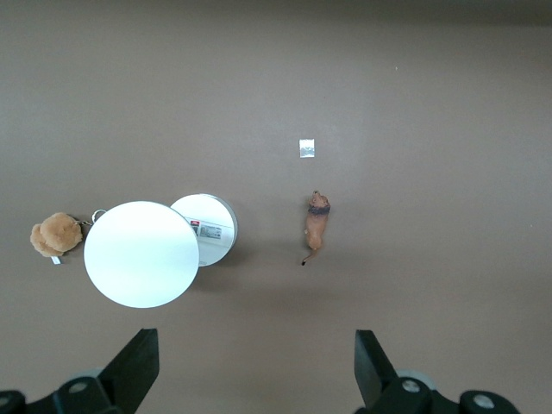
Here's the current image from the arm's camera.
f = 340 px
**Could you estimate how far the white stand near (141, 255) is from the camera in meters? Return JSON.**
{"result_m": 0.354}

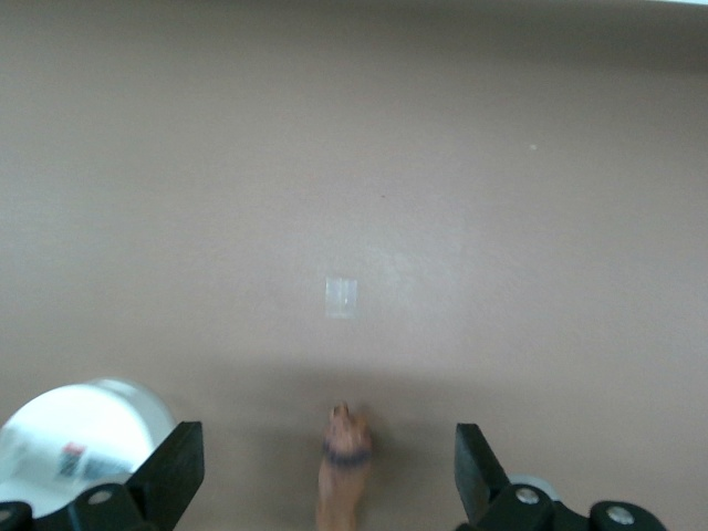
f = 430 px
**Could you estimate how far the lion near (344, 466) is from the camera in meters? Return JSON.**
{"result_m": 0.279}

